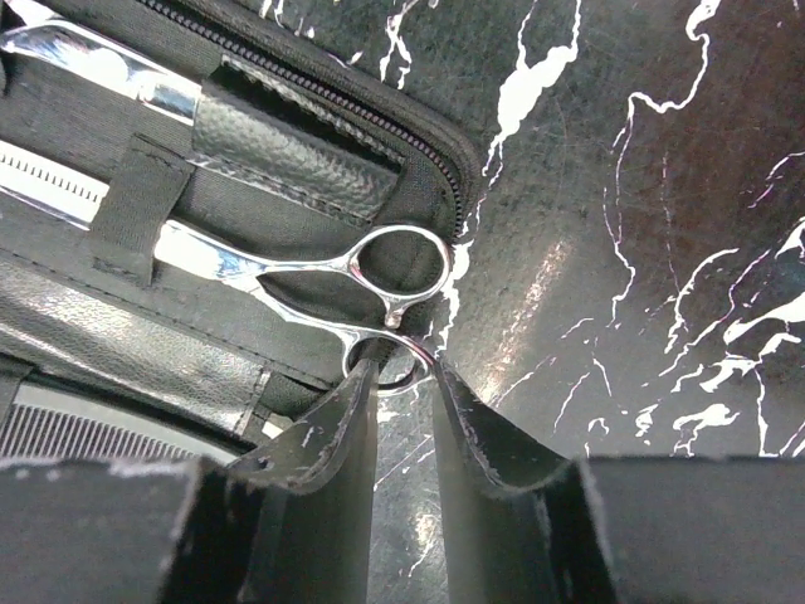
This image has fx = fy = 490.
What is the separation between the fingertips and the black case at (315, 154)?
approx 7 cm
